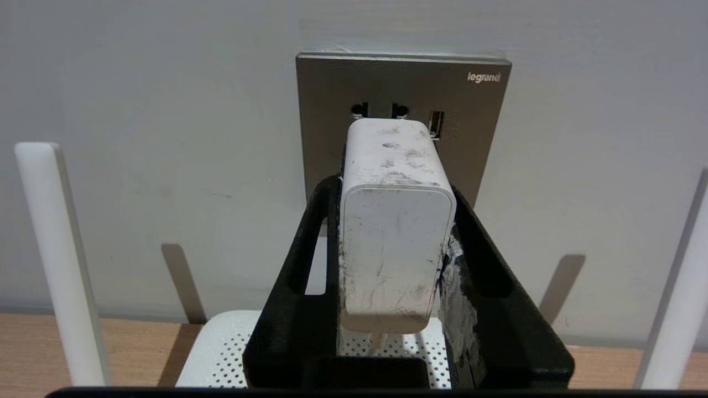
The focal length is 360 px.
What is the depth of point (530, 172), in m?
0.173
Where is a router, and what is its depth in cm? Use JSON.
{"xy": [215, 353], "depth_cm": 20.0}
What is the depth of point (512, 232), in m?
0.194
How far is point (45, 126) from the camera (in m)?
0.171
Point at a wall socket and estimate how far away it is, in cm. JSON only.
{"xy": [326, 110], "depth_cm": 15.1}
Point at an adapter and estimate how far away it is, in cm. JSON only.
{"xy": [393, 232], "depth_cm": 9.7}
